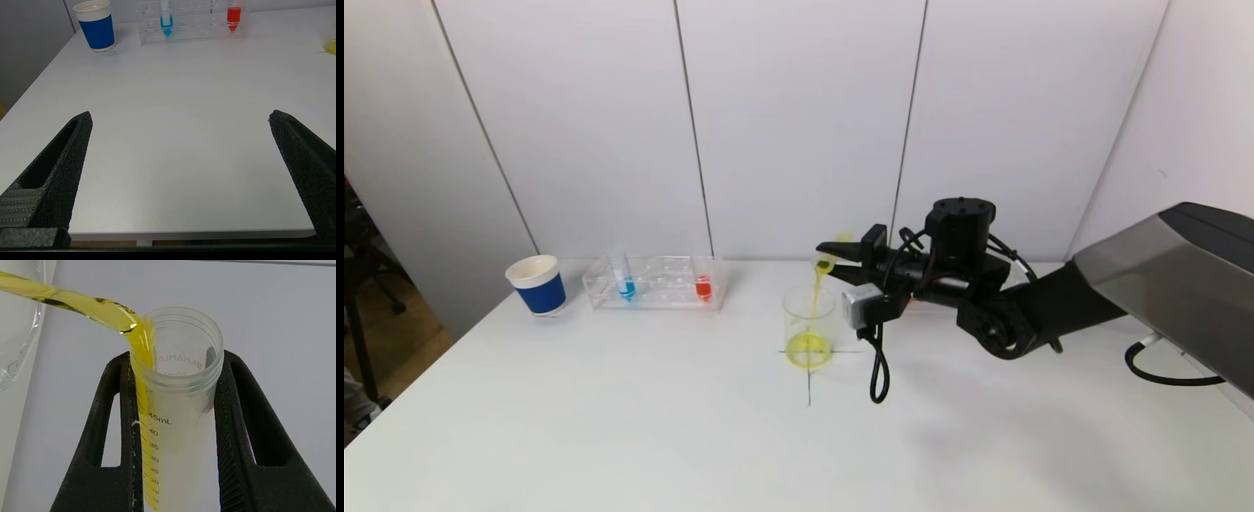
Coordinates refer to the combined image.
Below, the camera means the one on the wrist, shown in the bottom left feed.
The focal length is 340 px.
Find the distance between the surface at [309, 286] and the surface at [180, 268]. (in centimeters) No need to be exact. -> 16
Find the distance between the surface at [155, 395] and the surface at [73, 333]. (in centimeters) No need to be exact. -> 33
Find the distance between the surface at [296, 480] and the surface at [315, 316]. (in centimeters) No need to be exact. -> 38
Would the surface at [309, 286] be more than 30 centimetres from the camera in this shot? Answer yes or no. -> yes
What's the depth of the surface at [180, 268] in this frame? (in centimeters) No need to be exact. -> 42
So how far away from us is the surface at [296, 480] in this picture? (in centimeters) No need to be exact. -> 7
